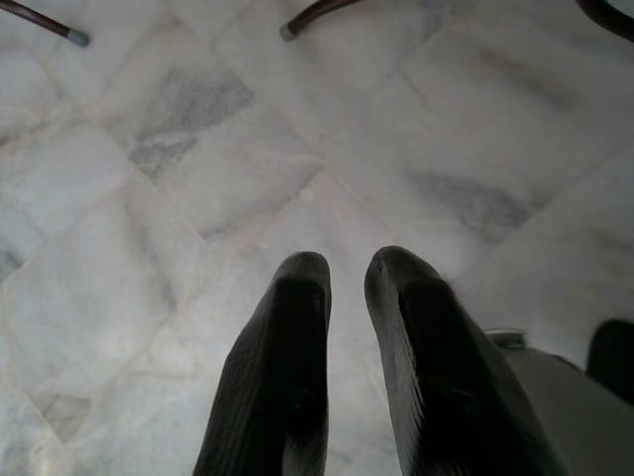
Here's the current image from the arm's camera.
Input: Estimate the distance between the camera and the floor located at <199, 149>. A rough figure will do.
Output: 75 centimeters.
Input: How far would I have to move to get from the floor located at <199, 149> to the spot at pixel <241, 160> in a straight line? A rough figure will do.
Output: 9 centimeters.
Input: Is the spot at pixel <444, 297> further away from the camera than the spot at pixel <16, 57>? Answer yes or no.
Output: No.
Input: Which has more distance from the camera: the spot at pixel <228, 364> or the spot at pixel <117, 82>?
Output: The spot at pixel <117, 82>.
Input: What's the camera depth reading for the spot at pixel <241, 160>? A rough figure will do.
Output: 73 centimeters.
